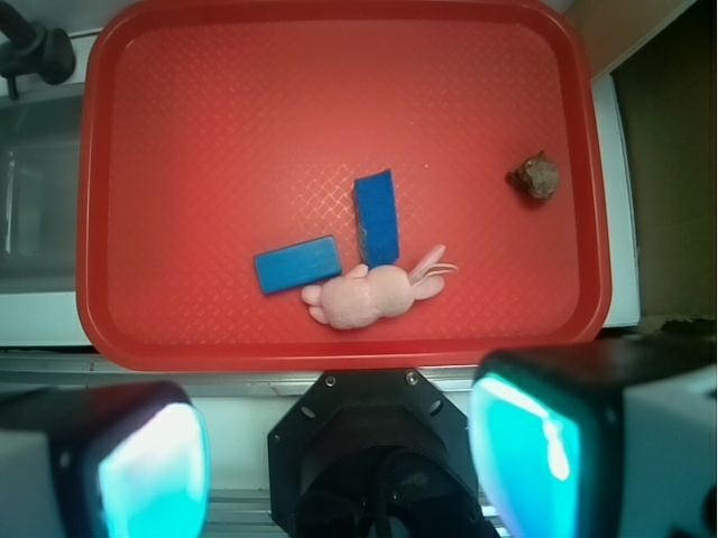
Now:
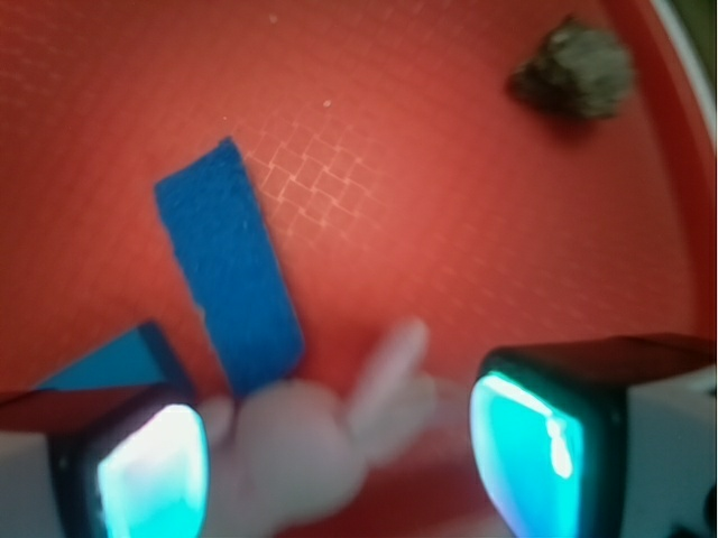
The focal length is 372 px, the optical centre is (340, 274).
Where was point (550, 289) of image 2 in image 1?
[505, 269]
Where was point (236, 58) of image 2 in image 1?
[392, 137]
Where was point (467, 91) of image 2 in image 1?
[487, 174]
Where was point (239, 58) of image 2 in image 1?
[394, 137]
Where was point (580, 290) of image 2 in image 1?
[519, 274]
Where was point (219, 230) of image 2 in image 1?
[379, 203]
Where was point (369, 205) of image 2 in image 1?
[434, 212]
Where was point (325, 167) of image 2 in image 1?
[419, 192]
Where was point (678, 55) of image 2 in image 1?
[597, 177]
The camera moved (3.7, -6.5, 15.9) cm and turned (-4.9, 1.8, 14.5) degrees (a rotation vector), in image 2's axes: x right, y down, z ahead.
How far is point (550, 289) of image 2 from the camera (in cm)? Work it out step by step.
In image 1: (505, 269)
Lens distortion: small
With the camera's turn undone = (505, 269) rotated by (4.9, -1.8, -14.5) degrees = (482, 198)
Disparity in y = 198 - 289 = -91 px
Pixels from centre = 198 - 274 = -76 px
Depth = (focal length * move down - pixels from centre * move ahead) / disparity = (372 * (-6.5) - (-76) * 15.9) / (-91) = (-2418 - (-1208.4)) / (-91) = -1209.6 / (-91) = 13.3 cm
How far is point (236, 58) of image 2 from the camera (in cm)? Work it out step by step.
In image 1: (392, 137)
Lens distortion: small
With the camera's turn undone = (392, 137) rotated by (4.9, -1.8, -14.5) degrees = (341, 93)
Disparity in x = 341 - 236 = 105 px
Pixels from centre = 341 - 340 = 1 px
Depth = (focal length * move right - pixels from centre * move ahead) / disparity = (372 * 3.7 - 1 * 15.9) / 105 = (1376.4 - 15.9) / 105 = 1360.5 / 105 = 13.0 cm
